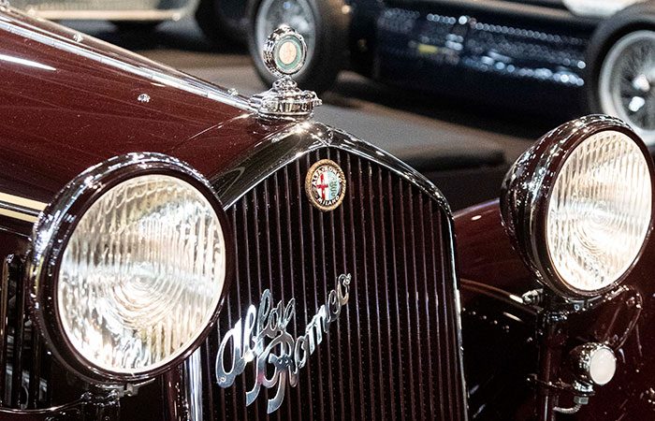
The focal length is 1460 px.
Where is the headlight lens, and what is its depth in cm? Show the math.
Position in the image: (130, 268)
Edges: (87, 378), (171, 159)
Size in the image = √((171 - 87)² + (378 - 159)²) = 235 px
True size ≈ 25.1 cm
Distance from the camera = focal length × true size / size in the image = 1460 × 25.1 / 235 = 155.9 cm
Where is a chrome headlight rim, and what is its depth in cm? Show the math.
Position in the image: (63, 231)
Edges: (59, 360), (149, 152)
Size in the image = √((149 - 59)² + (360 - 152)²) = 227 px
True size ≈ 23.4 cm
Distance from the camera = focal length × true size / size in the image = 1460 × 23.4 / 227 = 150.5 cm
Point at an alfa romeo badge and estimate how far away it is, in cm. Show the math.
Position in the image: (326, 184)
Edges: (324, 159), (327, 210)
Size in the image = √((327 - 324)² + (210 - 159)²) = 51 px
True size ≈ 6.4 cm
Distance from the camera = focal length × true size / size in the image = 1460 × 6.4 / 51 = 183.2 cm
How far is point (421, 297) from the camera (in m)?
1.97
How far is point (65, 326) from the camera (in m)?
1.52
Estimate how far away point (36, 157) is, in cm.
176.2
